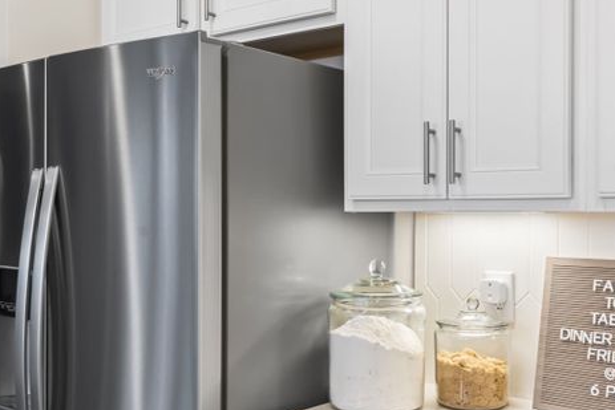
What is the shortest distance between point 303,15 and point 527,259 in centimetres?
80

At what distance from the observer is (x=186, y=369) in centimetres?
161

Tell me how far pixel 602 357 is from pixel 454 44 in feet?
2.48

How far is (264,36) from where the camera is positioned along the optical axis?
6.58 feet

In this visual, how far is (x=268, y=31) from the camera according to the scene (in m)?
1.99

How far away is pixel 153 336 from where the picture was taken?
167 cm

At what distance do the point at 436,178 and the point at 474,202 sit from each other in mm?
104

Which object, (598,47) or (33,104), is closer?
(598,47)

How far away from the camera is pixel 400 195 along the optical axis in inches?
68.0

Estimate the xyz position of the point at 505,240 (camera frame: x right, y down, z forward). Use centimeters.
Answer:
(49, 9, 189)

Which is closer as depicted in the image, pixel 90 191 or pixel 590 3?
pixel 590 3

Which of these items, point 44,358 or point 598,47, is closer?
point 598,47

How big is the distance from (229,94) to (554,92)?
67 centimetres

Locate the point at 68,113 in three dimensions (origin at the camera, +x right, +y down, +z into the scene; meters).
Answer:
(-0.55, -0.21, 1.86)

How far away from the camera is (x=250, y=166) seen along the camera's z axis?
1710mm

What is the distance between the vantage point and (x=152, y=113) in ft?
5.56

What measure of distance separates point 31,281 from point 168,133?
21.1 inches

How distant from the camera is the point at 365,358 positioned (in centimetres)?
169

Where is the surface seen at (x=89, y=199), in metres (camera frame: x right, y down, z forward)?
(-0.48, -0.01, 1.80)

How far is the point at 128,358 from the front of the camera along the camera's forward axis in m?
1.70

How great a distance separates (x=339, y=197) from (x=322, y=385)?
1.50 feet
